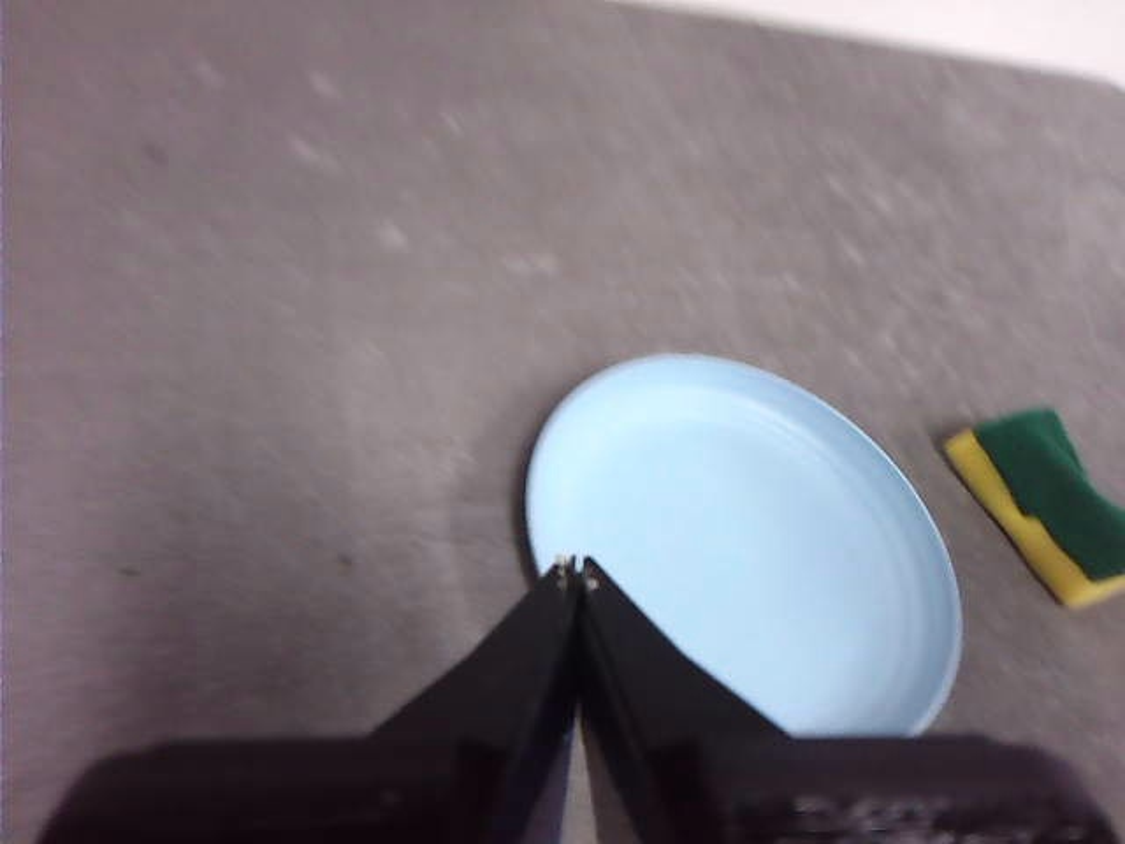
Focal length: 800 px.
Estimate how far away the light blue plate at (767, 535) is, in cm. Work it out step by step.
Real span ≈ 20.7 cm
Opposite edges: (559, 405), (955, 663)
Apparent span = √((955 − 559)² + (663 − 405)²) = 473 px
Distance = focal length × real span ÷ apparent span = 800 × 20.7 ÷ 473 = 35.0 cm
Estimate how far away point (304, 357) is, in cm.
37.2
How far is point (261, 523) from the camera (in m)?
0.32
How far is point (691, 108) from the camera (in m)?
0.63
